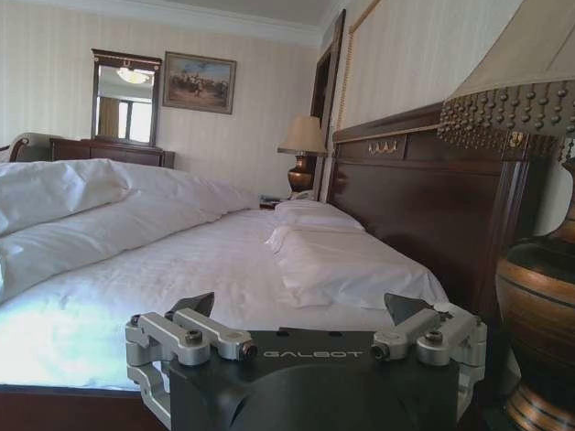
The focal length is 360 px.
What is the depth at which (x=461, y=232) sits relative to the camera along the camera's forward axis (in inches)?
40.73

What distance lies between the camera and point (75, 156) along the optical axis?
366.1cm

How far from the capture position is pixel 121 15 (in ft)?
12.868

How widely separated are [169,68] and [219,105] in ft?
2.236

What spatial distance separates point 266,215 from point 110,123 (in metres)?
2.766

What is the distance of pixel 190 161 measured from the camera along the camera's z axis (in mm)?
4255

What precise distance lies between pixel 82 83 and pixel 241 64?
179.8 centimetres

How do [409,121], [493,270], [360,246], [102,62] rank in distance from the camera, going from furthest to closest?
[102,62]
[409,121]
[360,246]
[493,270]

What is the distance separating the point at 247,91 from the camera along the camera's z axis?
13.746 ft

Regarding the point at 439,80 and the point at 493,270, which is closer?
the point at 493,270

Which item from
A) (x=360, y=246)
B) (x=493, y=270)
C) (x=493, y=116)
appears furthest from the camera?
(x=360, y=246)

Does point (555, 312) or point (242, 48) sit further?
point (242, 48)

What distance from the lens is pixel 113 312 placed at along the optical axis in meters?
0.801

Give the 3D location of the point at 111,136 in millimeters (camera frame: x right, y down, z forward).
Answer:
(-2028, -907, 4086)

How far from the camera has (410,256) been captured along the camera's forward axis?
4.390ft

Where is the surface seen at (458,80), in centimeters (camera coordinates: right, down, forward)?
(57.1, -45.1, 120.0)

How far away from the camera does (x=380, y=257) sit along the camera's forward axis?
3.493 feet

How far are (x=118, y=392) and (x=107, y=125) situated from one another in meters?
3.951

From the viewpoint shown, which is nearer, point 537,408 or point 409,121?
point 537,408

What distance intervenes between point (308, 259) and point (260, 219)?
1149 mm

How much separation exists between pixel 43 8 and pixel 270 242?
4188 millimetres

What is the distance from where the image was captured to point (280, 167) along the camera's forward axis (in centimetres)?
436.8

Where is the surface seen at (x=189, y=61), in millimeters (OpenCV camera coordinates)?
(-1110, -1753, 4062)
